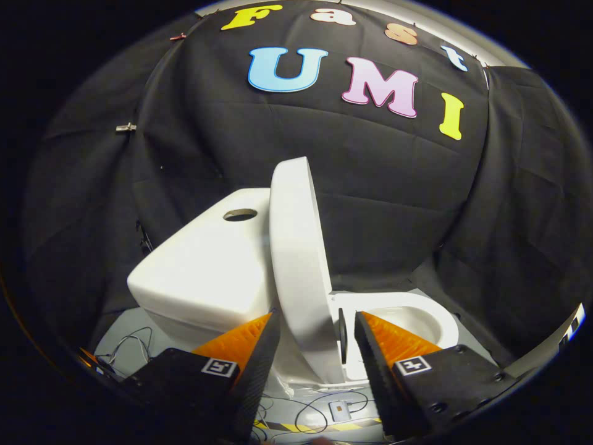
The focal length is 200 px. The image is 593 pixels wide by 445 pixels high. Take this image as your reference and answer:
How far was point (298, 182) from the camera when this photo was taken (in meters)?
0.167

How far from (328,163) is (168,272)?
27.99 inches

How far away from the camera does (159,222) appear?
2.679ft

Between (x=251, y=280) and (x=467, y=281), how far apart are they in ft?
4.154

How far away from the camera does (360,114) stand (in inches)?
26.02

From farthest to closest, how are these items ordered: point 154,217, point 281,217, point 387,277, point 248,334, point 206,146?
point 387,277, point 154,217, point 206,146, point 281,217, point 248,334

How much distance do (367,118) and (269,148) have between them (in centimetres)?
40.7

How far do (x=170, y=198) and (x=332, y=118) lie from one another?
786 mm

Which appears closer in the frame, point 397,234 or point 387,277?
point 397,234

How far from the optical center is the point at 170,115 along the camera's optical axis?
61.9 centimetres

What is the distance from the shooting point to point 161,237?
851 mm

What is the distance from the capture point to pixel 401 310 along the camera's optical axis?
0.488 metres

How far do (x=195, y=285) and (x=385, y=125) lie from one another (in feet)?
2.829

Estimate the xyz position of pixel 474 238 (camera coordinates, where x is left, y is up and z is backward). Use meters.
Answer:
(-0.988, -0.093, -0.802)

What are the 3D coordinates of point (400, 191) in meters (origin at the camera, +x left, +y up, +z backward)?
(-0.460, 0.163, -0.811)

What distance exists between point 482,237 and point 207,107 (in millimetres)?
1505

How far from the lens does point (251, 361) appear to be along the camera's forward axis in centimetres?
7.5

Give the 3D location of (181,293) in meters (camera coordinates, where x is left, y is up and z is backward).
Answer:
(0.088, -0.059, -0.125)

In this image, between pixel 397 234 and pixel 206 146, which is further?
pixel 397 234

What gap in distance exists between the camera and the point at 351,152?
0.729 meters

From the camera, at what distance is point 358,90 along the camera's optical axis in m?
0.618

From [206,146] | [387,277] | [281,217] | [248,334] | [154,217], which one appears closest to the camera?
[248,334]

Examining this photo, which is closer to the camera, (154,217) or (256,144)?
(256,144)
